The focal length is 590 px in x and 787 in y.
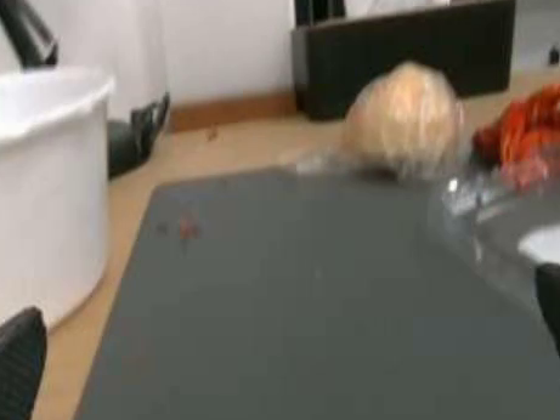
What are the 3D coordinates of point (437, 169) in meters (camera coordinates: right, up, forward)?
(0.119, 0.023, 0.462)

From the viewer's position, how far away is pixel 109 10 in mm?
706

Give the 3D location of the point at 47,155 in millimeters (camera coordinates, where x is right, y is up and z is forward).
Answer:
(-117, 21, 292)

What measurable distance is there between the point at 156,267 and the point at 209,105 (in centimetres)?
34.1

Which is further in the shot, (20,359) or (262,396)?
(262,396)

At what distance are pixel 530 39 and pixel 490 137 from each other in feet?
8.655

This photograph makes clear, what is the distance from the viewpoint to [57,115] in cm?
28.7

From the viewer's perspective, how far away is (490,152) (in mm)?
469

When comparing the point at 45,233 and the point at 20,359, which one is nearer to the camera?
the point at 20,359

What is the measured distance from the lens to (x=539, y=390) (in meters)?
0.245

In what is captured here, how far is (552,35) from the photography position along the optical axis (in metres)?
2.861

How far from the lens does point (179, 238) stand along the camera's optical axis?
1.372 feet

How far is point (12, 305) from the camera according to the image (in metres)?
0.299

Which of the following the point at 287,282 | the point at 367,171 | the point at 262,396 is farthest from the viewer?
the point at 367,171

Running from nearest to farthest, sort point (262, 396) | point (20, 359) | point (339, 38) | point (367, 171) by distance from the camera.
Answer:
point (20, 359)
point (262, 396)
point (367, 171)
point (339, 38)

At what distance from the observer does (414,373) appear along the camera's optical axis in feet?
0.861

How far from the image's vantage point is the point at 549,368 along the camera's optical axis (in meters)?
0.254

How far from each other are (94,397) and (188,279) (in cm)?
10.2

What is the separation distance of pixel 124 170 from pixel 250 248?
23.5cm

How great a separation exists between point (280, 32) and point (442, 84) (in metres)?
0.282

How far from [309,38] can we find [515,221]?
32.0 centimetres

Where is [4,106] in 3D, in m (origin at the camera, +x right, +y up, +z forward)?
(-0.207, 0.058, 0.431)

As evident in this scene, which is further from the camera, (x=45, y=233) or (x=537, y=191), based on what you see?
(x=537, y=191)
